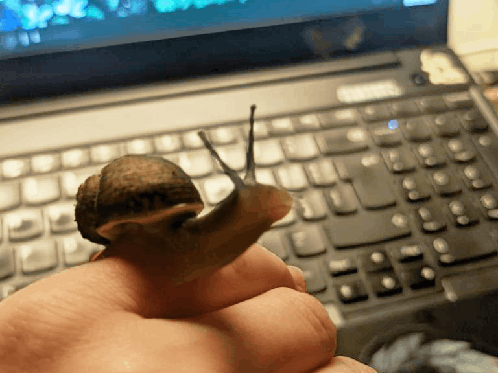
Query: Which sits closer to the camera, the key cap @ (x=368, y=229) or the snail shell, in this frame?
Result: The snail shell
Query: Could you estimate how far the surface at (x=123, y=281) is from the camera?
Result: Approximately 8.9 in
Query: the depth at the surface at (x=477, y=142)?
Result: Approximately 15.4 in
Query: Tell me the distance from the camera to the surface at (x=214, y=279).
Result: Approximately 9.7 in
